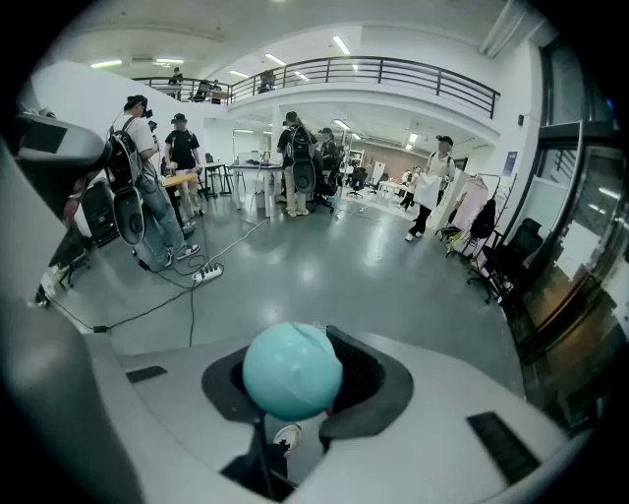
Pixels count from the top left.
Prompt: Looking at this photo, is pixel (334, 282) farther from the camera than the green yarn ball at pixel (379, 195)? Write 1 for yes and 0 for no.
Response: Green yarn ball not found

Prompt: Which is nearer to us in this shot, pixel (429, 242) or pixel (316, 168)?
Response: pixel (316, 168)

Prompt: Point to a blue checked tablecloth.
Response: No blue checked tablecloth visible

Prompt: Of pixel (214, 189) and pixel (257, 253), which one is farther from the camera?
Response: pixel (214, 189)

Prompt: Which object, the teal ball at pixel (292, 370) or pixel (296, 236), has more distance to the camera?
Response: pixel (296, 236)

